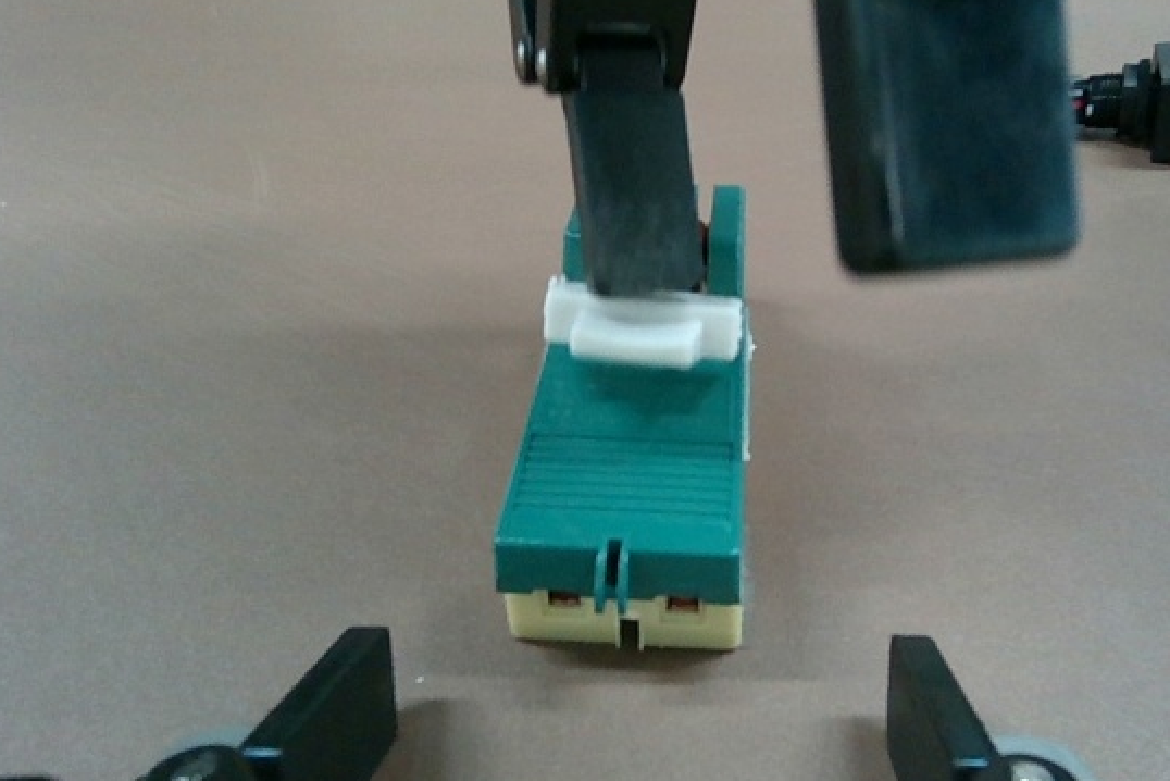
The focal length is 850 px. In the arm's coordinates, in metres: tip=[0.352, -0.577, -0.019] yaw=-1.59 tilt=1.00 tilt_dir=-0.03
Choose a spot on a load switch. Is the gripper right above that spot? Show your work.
Load switch: at (631, 464)
Where the gripper would land: (638, 682)
Offset right in the picture ~ -0.001 m
Offset up in the picture ~ 0.020 m
Picture right, in the arm's axes = (cos(yaw), sin(yaw)) = (cos(-1.59), sin(-1.59)) = (-0.019, -1.000)
Picture up, in the arm's axes = (-sin(yaw), cos(yaw)) = (1.000, -0.019)
Move = offset right * picture right + offset up * picture up = -0.001 * (-0.019, -1.000) + 0.020 * (1.000, -0.019) = (0.020, 0.001) m
Target = tip + move = (0.352, -0.577) + (0.020, 0.001) = (0.372, -0.576) m
Length of the move = sqrt(0.020**2 + 0.001**2) = 0.02002 m
Lined up (within 0.02 m)? 0.02002 >= 0.02, so no
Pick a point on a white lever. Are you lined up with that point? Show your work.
White lever: at (644, 329)
Where the gripper would land: (638, 682)
Offset right in the picture ~ 0.001 m
Offset up in the picture ~ 0.038 m
Picture right, in the arm's axes = (cos(yaw), sin(yaw)) = (cos(-1.59), sin(-1.59)) = (-0.019, -1.000)
Picture up, in the arm's axes = (-sin(yaw), cos(yaw)) = (1.000, -0.019)
Move = offset right * picture right + offset up * picture up = 0.001 * (-0.019, -1.000) + 0.038 * (1.000, -0.019) = (0.038, -0.002) m
Target = tip + move = (0.352, -0.577) + (0.038, -0.002) = (0.390, -0.579) m
Length of the move = sqrt(0.038**2 + (-0.002)**2) = 0.038 m
Lined up (within 0.02 m)? 0.038 >= 0.02, so no
